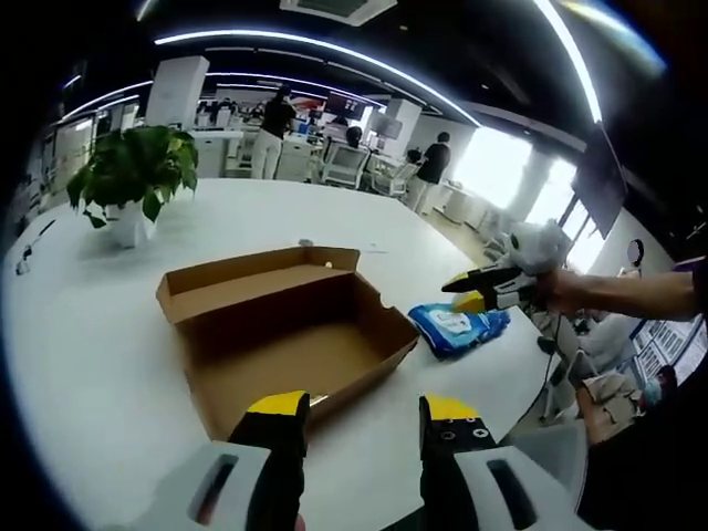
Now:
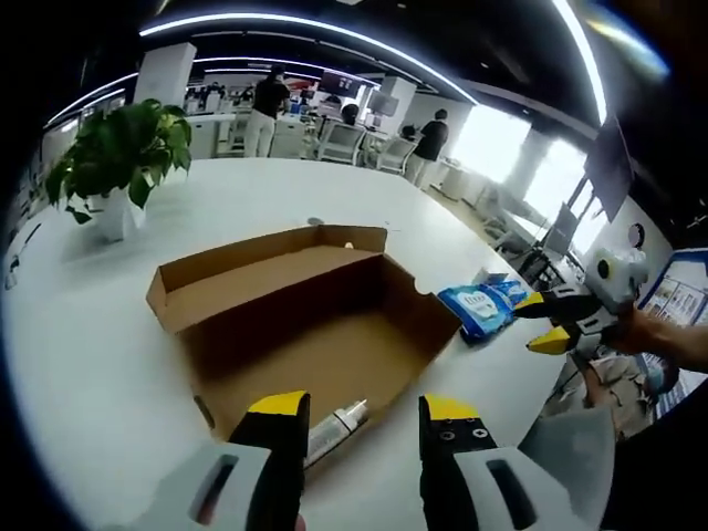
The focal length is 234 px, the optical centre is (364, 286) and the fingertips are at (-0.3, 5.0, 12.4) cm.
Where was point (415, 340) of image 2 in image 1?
[379, 349]
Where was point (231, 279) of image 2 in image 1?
[226, 287]
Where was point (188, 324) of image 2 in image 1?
[187, 317]
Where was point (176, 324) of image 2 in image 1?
[177, 317]
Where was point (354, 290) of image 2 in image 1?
[329, 303]
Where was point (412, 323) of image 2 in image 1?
[378, 334]
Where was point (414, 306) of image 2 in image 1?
[380, 319]
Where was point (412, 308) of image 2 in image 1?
[378, 320]
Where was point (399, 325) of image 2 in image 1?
[368, 335]
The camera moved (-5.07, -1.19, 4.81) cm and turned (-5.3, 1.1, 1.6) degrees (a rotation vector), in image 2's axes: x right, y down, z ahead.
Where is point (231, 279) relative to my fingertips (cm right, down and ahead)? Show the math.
Match in image 1: (226, 287)
Lens distortion: too large to triangulate
Depth by eye ≈ 27.3 cm
Right of the camera ≈ -17.5 cm
Down from the camera ≈ -0.9 cm
From the fingertips = (right, down, depth) - fingertips = (-17.5, -0.9, 27.3) - (-0.3, 5.0, 12.4) = (-17.2, -5.9, 14.9) cm
Would the fingertips close on that exact spot? no
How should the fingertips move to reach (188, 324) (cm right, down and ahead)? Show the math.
Match in image 1: (187, 317)
Lens distortion: too large to triangulate
Depth by eye ≈ 16.3 cm
Right of the camera ≈ -15.7 cm
Down from the camera ≈ 3.4 cm
From the fingertips = (right, down, depth) - fingertips = (-15.7, 3.4, 16.3) - (-0.3, 5.0, 12.4) = (-15.4, -1.6, 3.9) cm
Would the fingertips close on that exact spot? no
